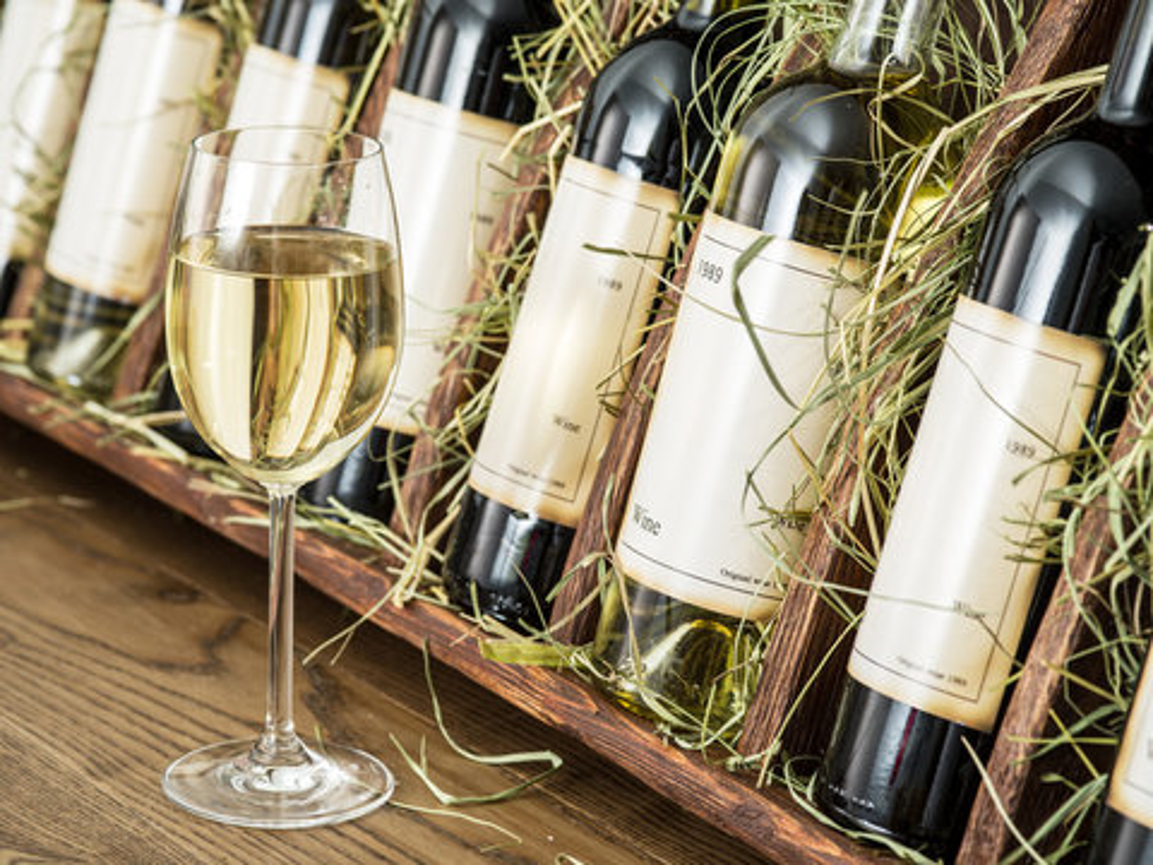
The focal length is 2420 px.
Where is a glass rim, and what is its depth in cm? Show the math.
Pixel: (267, 128)
Edge pixels: (190, 142), (383, 147)
Span in pixels = √((383 − 190)² + (147 − 142)²) = 193 px
Real span ≈ 6.1 cm
Distance = focal length × real span ÷ span in pixels = 2420 × 6.1 ÷ 193 = 76.5 cm
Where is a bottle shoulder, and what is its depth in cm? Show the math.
Pixel: (642, 109)
Edge pixels: (620, 171), (671, 27)
Span in pixels = √((671 − 620)² + (171 − 27)²) = 153 px
Real span ≈ 5.1 cm
Distance = focal length × real span ÷ span in pixels = 2420 × 5.1 ÷ 153 = 80.7 cm
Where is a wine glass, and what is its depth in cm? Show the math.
Pixel: (284, 402)
Edge pixels: (279, 825), (284, 128)
Span in pixels = √((284 − 279)² + (825 − 128)²) = 697 px
Real span ≈ 21.3 cm
Distance = focal length × real span ÷ span in pixels = 2420 × 21.3 ÷ 697 = 74.0 cm
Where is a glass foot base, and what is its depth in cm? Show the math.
Pixel: (277, 786)
Edge pixels: (164, 784), (392, 786)
Span in pixels = √((392 − 164)² + (786 − 784)²) = 228 px
Real span ≈ 7.3 cm
Distance = focal length × real span ÷ span in pixels = 2420 × 7.3 ÷ 228 = 77.5 cm
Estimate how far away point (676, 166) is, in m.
0.81
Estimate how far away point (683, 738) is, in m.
0.78
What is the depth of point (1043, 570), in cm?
71.2
